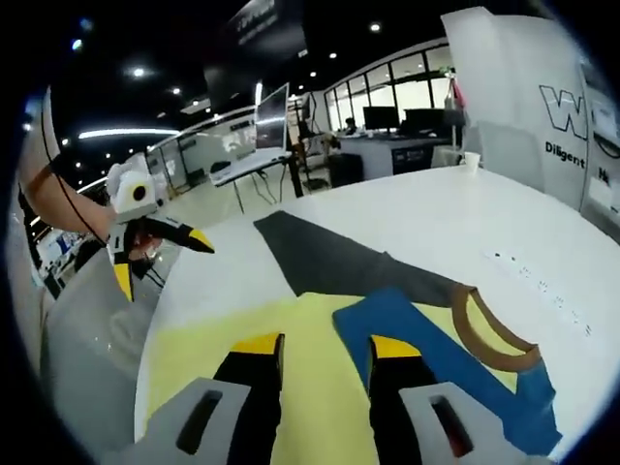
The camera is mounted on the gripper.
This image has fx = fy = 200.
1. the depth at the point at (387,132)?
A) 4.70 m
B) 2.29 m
B
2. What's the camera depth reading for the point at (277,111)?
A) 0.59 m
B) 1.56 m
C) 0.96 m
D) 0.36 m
A
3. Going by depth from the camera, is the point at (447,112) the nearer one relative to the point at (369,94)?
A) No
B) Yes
B
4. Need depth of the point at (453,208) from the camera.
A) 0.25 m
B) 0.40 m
B
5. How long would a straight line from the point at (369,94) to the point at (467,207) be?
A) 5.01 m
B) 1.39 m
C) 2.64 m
A
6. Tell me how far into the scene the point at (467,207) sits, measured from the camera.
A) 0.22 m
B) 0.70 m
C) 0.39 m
C
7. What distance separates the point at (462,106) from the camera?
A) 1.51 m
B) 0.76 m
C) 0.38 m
A
